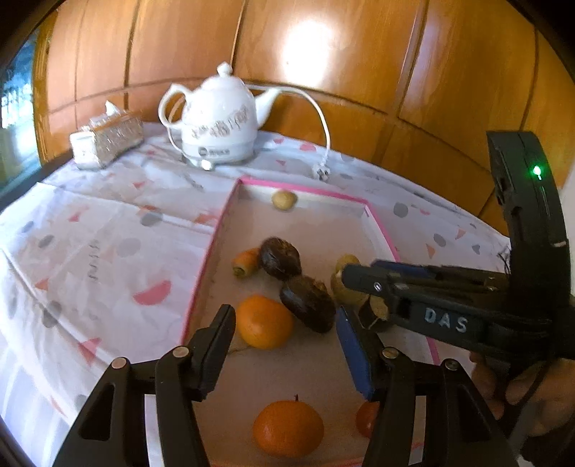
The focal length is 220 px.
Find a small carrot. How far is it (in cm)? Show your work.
Position in the image: (246, 263)
Endpoints: (232, 266), (258, 260)
Size in the image = √((258 - 232)² + (266 - 260)²) = 27 px
Real size ≈ 2.3 cm
Distance from the camera = focal length · real size / size in the image = 220 · 2.3 / 27 = 18.7 cm
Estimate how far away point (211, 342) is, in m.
0.081
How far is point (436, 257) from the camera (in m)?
0.299
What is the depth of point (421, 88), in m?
0.322
